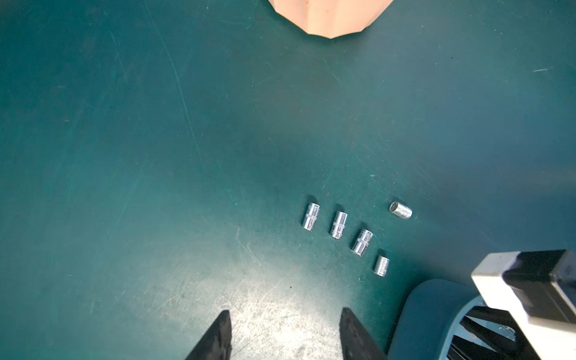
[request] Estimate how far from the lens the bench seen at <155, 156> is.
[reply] 183 mm
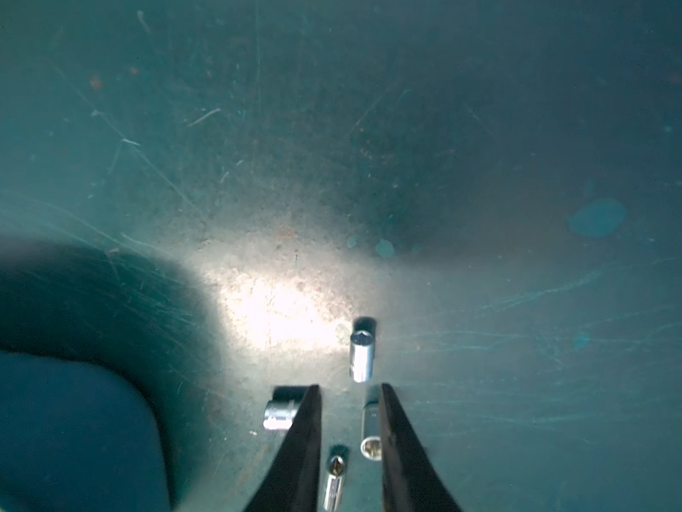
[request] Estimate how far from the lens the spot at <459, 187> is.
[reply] 117 mm
